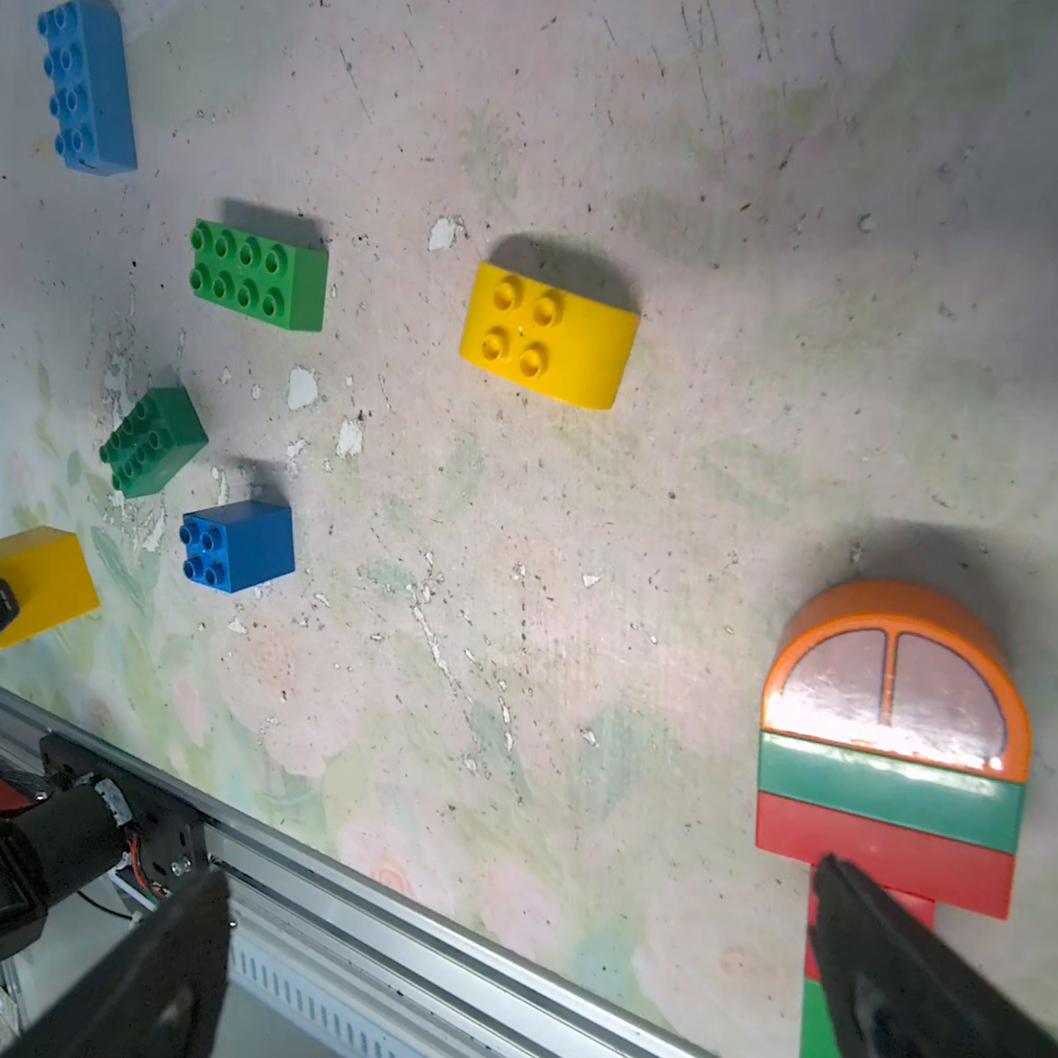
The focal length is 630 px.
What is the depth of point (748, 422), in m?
0.203
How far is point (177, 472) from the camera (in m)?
0.365
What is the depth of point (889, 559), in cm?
19.1
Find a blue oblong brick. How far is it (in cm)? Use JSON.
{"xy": [87, 89], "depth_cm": 30.9}
